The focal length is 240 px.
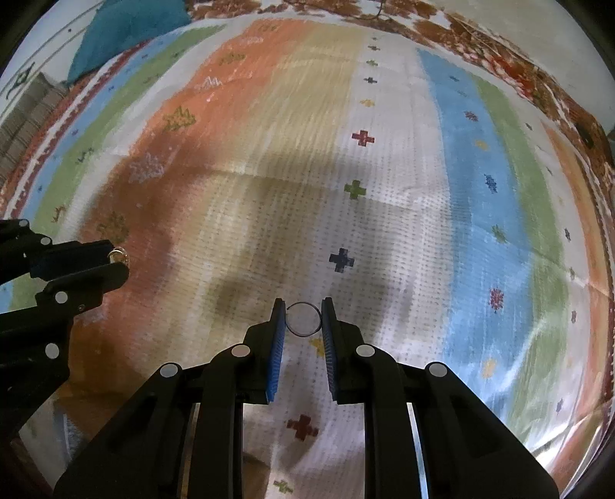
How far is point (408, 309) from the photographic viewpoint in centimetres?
14.4

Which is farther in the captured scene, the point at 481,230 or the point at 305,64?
the point at 305,64

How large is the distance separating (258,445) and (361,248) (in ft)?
0.498

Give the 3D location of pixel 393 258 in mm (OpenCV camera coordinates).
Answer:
(59, 5, 155)

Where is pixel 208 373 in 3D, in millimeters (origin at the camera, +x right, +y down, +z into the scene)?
(-32, 40, 65)

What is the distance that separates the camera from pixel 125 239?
0.152m

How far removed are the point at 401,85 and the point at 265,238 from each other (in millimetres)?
257

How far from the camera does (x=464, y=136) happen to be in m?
0.202

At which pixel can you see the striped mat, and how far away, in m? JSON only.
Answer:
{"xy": [384, 192], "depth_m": 0.172}

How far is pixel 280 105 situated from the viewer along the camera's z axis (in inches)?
8.01

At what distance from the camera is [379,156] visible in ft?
0.602

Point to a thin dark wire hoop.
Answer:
(304,319)

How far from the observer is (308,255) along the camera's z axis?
0.512 feet

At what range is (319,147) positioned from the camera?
18.6cm

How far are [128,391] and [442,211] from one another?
0.287 meters

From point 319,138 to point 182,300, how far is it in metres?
0.169

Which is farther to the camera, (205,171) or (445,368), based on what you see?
(205,171)

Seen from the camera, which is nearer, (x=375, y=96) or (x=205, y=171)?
(x=205, y=171)

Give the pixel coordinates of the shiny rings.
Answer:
[120, 256]

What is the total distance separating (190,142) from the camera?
18.7 cm
